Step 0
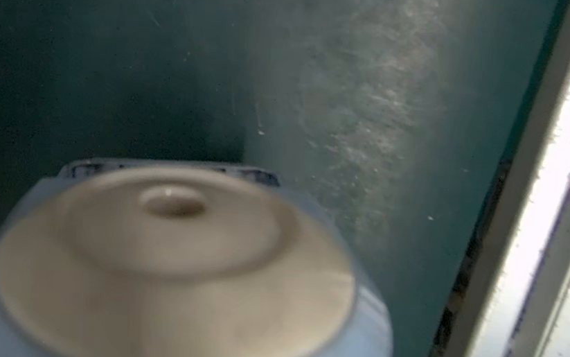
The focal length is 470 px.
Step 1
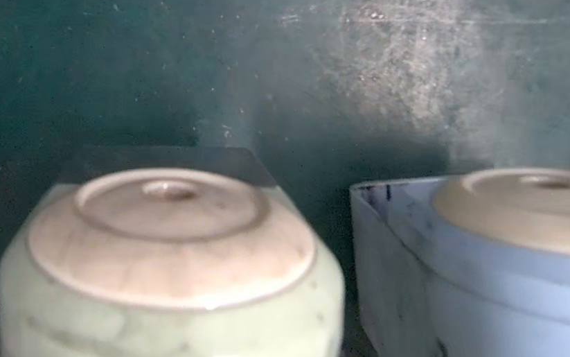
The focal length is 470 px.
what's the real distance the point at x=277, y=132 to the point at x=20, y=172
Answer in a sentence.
In the real scene, the point at x=277, y=132 and the point at x=20, y=172 are separated by 3.9 in, point to point.
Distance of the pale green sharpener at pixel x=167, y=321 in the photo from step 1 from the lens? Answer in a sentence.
Seen from the camera, the pale green sharpener at pixel x=167, y=321 in the photo from step 1 lies at a depth of 2.4 in.
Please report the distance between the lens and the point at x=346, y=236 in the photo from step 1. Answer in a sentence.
The point at x=346, y=236 in the photo from step 1 is at a depth of 7.4 in.
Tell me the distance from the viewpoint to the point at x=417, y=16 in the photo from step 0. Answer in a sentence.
In camera coordinates, the point at x=417, y=16 in the photo from step 0 has a depth of 5.5 in.
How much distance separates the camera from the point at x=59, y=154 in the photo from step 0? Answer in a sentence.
Along the camera's viewing axis, the point at x=59, y=154 in the photo from step 0 is 5.5 in out.
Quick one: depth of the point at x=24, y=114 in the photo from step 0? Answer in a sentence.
The depth of the point at x=24, y=114 in the photo from step 0 is 5.3 in.
